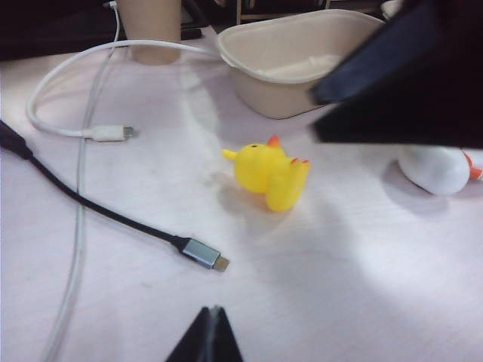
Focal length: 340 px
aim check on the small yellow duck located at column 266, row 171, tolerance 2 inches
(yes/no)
Yes
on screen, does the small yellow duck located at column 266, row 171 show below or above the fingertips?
Above
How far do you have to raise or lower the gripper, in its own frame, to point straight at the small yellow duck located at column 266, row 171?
0.8 inches down
